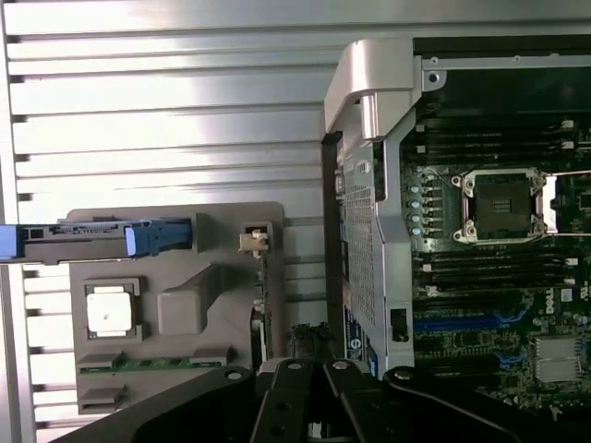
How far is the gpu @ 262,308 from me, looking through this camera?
296mm
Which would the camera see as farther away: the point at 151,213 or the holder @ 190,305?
the point at 151,213
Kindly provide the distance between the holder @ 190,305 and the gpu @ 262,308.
77mm
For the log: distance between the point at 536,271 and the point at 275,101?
317mm
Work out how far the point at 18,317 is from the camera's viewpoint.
374mm
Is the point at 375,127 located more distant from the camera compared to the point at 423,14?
no
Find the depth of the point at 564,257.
364mm
